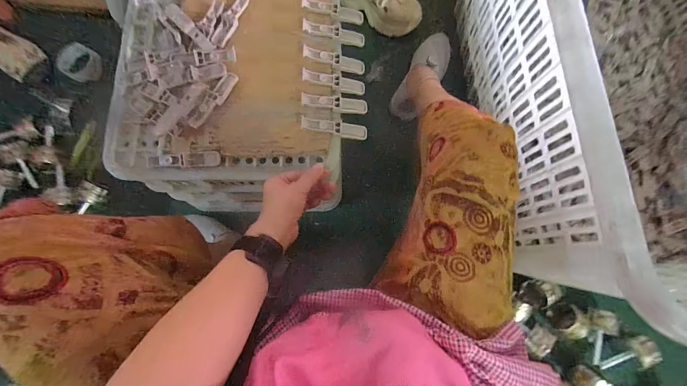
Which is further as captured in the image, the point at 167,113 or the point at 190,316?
the point at 167,113

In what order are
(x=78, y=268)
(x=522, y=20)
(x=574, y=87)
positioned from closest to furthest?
1. (x=78, y=268)
2. (x=574, y=87)
3. (x=522, y=20)

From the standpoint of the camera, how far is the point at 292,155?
452 mm

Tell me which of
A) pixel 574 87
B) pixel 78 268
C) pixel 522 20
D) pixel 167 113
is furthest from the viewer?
pixel 522 20

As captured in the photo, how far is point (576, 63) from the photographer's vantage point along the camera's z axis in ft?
1.173

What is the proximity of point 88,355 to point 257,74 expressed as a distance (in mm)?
395

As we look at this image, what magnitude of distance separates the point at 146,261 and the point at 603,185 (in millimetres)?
504

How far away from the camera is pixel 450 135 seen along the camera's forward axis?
0.429 meters

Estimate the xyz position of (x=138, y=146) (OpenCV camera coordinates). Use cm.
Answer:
(-31.0, -7.1, 46.4)

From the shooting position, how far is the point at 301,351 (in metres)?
0.302

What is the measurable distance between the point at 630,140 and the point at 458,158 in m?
0.665

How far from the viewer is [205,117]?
443 mm

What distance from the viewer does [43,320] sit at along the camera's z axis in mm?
257

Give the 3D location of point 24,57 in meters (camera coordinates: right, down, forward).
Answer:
(-0.787, -0.334, 0.759)

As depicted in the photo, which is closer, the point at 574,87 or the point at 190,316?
the point at 190,316

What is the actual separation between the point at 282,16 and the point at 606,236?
1.745 ft

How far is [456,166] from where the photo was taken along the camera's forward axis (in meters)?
0.384

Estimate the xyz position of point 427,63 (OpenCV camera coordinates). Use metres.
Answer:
(0.190, -0.292, 0.694)

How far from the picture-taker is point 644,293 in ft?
0.985

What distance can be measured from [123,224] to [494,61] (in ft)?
2.220

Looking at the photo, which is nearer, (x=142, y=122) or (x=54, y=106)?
(x=142, y=122)

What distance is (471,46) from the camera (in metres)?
0.728

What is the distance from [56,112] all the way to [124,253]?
66.4 centimetres
